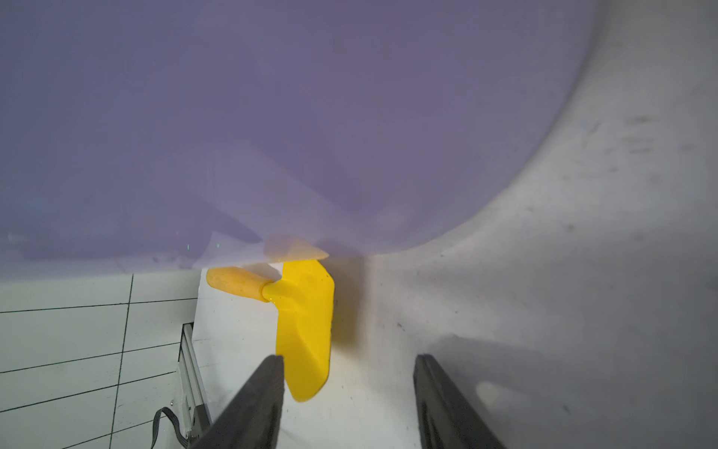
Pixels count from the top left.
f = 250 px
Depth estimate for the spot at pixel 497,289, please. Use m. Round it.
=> 0.09 m
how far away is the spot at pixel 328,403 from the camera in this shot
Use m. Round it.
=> 0.15 m
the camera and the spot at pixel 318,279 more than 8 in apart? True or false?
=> false
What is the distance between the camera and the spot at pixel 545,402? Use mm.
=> 73 mm
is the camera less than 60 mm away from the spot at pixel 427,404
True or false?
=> false
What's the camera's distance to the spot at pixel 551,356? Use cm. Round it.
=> 7 cm
